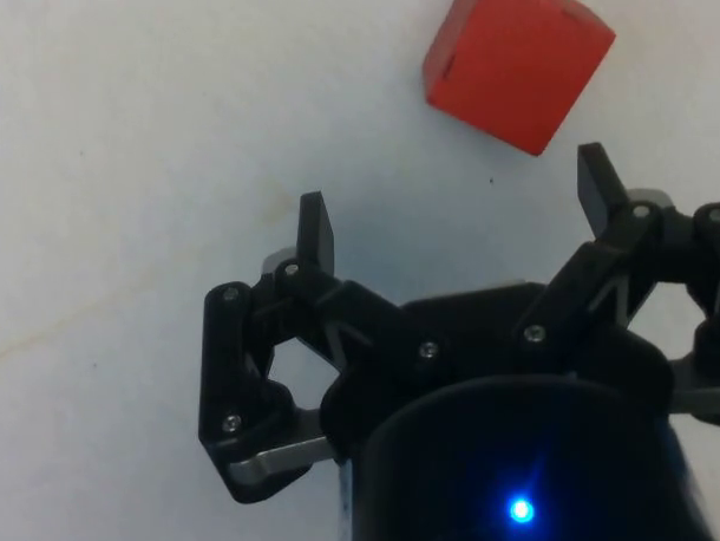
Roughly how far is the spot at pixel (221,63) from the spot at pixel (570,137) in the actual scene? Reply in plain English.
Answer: 0.155 m or so.
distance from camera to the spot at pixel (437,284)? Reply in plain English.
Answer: Around 0.360 m.
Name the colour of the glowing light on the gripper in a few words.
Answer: Bright blue
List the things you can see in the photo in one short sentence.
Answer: A red block and a black robot gripper with a glowing light are over a pale surface.
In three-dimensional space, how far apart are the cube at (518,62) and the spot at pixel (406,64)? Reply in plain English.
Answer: About 0.071 m.
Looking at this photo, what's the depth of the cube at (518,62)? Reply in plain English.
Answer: 0.245 m, roughly.
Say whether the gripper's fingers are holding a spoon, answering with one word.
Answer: No
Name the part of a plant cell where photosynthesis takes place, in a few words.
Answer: The chloroplast
